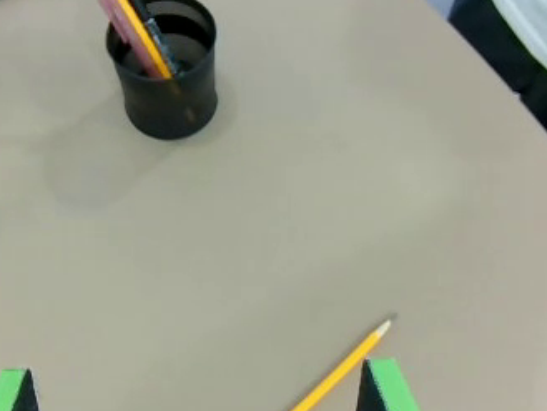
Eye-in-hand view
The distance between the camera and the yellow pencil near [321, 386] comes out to 44.2 centimetres.
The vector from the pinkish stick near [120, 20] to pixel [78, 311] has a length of 22.8 centimetres.
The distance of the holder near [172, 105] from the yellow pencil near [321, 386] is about 24.3 centimetres.
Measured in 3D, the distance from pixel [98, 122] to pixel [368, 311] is 28.0 centimetres.
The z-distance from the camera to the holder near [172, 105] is 45.7 centimetres.
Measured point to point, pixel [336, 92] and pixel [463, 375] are 26.7 centimetres apart.
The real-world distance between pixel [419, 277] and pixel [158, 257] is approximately 21.3 centimetres.
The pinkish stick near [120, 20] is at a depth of 42.9 centimetres.
